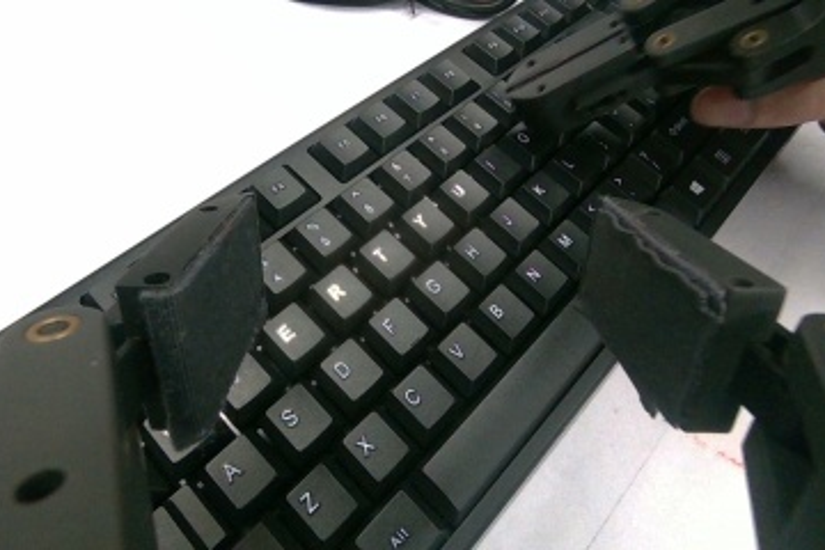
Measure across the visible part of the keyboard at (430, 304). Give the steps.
True span ≈ 12.7 cm
Edge pixels: (256, 170), (574, 415)
Span in pixels = √((574 − 256)² + (415 − 170)²) = 401 px
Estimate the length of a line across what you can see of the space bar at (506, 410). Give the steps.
True span ≈ 1.5 cm
Edge pixels: (489, 395), (530, 432)
Span in pixels = √((530 − 489)² + (432 − 395)²) = 55 px
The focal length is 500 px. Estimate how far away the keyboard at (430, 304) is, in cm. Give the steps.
Distance from the camera = focal length × true span ÷ span in pixels = 500 × 12.7 ÷ 401 = 15.8 cm
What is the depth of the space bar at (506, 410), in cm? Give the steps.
Distance from the camera = focal length × true span ÷ span in pixels = 500 × 1.5 ÷ 55 = 13.6 cm
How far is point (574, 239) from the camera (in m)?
0.167
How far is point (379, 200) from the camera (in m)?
0.164
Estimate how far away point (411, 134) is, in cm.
18.5
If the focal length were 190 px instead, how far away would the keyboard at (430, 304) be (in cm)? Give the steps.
Distance from the camera = focal length × true span ÷ span in pixels = 190 × 12.7 ÷ 401 = 6.0 cm
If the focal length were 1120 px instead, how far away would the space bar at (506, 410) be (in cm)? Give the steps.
Distance from the camera = focal length × true span ÷ span in pixels = 1120 × 1.5 ÷ 55 = 30.5 cm
